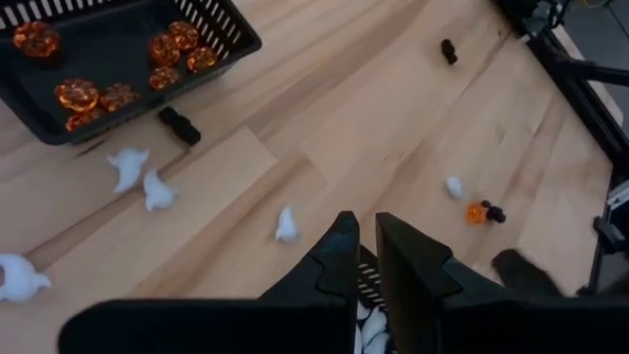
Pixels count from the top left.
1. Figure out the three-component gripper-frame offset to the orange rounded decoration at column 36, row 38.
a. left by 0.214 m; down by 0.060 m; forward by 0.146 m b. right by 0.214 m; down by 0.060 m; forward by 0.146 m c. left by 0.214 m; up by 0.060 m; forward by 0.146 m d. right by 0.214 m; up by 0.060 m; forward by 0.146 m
c. left by 0.214 m; up by 0.060 m; forward by 0.146 m
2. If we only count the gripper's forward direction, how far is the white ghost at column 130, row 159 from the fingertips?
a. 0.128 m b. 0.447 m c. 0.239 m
a. 0.128 m
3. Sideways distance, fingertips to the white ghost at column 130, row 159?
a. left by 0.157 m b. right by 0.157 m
a. left by 0.157 m
